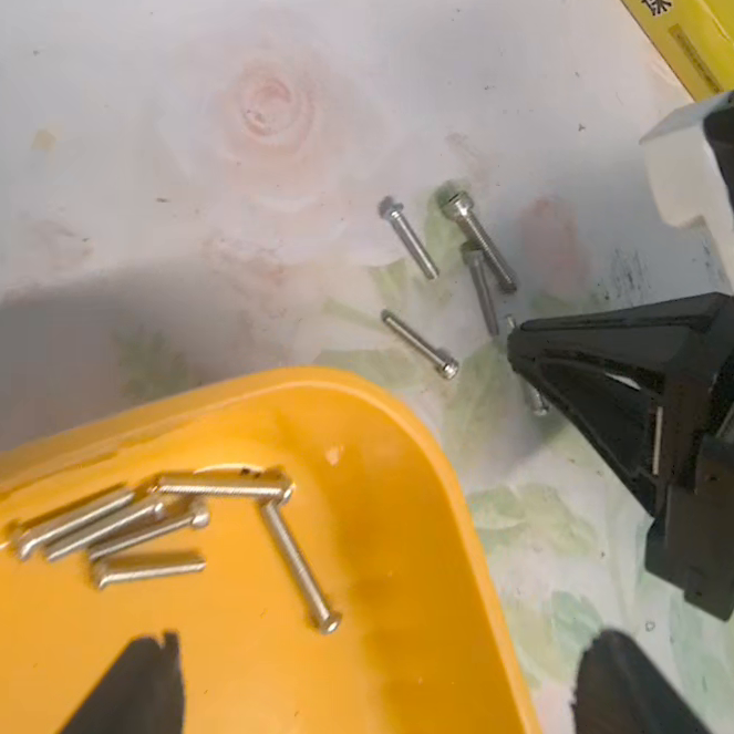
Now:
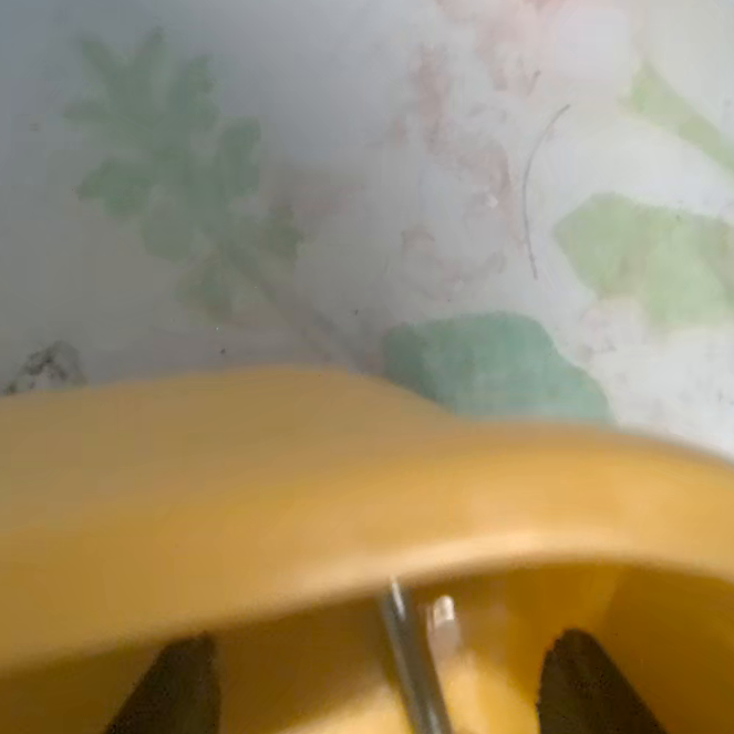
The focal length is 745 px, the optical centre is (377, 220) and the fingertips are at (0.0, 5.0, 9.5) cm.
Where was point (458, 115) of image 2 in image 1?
[259, 332]
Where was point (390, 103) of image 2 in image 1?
[232, 333]
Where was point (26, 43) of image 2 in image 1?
[96, 341]
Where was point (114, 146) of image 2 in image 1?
[133, 373]
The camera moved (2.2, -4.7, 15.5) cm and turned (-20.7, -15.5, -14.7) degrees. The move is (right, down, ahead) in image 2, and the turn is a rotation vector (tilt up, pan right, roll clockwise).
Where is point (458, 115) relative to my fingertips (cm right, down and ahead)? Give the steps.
Match in image 1: (259, 332)
Lens distortion: small, but non-square pixels can throw off triangulation
Depth ≈ 10.2 cm
Right of the camera = (x − centre x) × depth / focal length = (458 − 377) × 10.2 / 745 = 1.1 cm
Down from the camera = (y − centre y) × depth / focal length = (115 − 220) × 10.2 / 745 = -1.4 cm
Offset = (right, down, depth) − fingertips = (1.1, -1.4, 10.2) − (0.0, 5.0, 9.5) = (1.1, -6.4, 0.7) cm
Would the fingertips close on that exact spot? no
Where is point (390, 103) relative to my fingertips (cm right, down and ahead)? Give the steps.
Match in image 1: (232, 333)
Lens distortion: small, but non-square pixels can throw off triangulation
Depth ≈ 9.9 cm
Right of the camera ≈ 0.2 cm
Down from the camera ≈ -1.4 cm
Offset = (right, down, depth) − fingertips = (0.2, -1.4, 9.9) − (0.0, 5.0, 9.5) = (0.2, -6.4, 0.4) cm
Would the fingertips close on that exact spot? no
